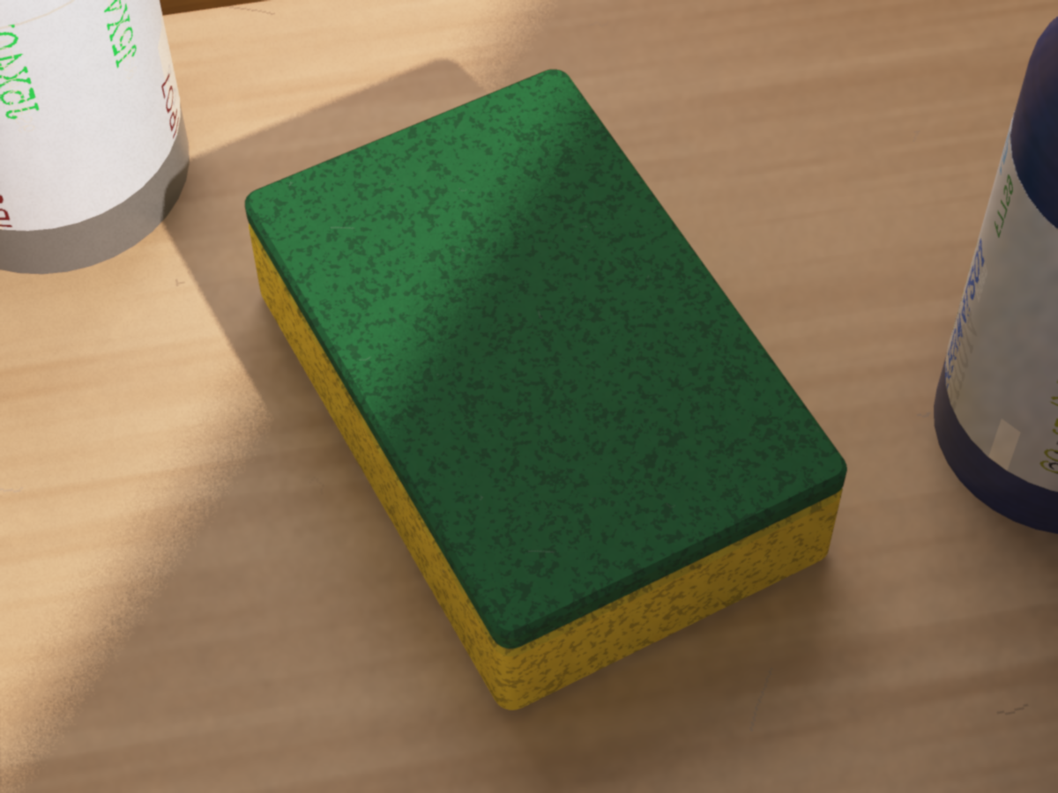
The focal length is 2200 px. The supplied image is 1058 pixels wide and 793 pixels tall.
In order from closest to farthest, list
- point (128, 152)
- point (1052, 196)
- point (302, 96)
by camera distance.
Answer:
1. point (1052, 196)
2. point (128, 152)
3. point (302, 96)

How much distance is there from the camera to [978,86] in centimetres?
47.8

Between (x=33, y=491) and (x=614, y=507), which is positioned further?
(x=33, y=491)

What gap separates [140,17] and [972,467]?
179mm

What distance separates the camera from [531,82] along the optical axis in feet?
1.43

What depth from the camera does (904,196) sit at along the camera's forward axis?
461 millimetres

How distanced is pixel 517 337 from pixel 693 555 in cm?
5.4

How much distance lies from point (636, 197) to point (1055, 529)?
102mm

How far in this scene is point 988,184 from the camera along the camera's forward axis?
0.46m

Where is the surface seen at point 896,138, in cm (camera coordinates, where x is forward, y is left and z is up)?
(47.0, -7.9, 5.5)

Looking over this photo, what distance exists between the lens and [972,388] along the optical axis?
0.40m

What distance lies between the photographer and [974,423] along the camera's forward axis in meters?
0.41

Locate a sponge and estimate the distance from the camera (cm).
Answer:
[542,384], 39.8 cm

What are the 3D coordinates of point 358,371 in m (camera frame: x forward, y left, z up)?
(0.400, 0.031, 0.005)

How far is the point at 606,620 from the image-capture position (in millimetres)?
385

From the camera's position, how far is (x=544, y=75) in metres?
0.44

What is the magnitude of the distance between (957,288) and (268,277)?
0.459 ft

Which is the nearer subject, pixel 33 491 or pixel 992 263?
pixel 992 263
